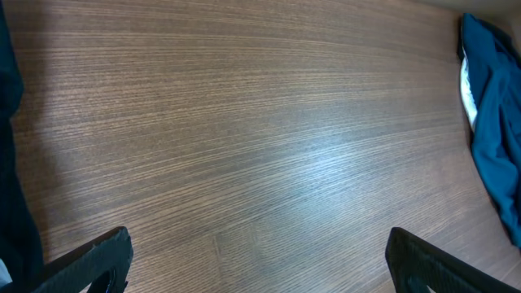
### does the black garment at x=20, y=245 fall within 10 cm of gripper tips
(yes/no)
No

